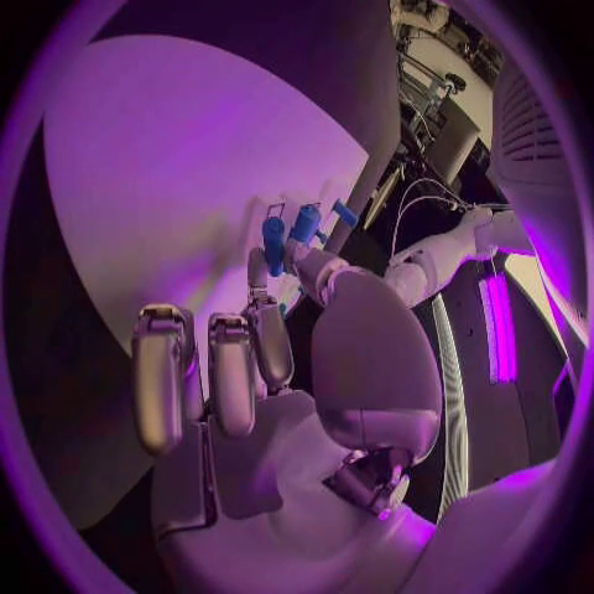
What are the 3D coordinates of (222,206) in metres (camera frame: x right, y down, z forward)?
(-0.043, -0.044, 0.089)

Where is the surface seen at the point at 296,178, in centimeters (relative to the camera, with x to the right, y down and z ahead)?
(0.3, -8.3, 13.2)

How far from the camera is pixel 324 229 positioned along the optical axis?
0.947ft

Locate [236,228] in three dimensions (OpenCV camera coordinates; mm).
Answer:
(-40, -39, 112)

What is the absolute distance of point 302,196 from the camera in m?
0.157

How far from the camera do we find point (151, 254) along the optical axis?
6.5 cm

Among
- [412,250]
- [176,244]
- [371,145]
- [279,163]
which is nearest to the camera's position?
[176,244]

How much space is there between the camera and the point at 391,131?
288mm

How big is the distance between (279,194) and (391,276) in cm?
29.3

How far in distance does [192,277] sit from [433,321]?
300.6 cm

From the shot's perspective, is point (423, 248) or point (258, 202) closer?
point (258, 202)

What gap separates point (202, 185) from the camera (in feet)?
0.229

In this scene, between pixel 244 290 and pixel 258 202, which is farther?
pixel 244 290

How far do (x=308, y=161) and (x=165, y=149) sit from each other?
118 millimetres

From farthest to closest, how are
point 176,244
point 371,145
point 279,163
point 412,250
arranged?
point 412,250, point 371,145, point 279,163, point 176,244

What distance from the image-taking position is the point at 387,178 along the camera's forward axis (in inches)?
52.12

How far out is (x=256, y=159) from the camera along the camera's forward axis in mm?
87

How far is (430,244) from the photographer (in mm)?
304

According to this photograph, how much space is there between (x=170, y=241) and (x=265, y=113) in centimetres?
7.7

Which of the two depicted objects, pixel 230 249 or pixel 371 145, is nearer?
pixel 230 249

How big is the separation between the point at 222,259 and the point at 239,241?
17 mm

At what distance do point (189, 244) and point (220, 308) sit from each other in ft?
0.261

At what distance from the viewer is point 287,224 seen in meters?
0.141
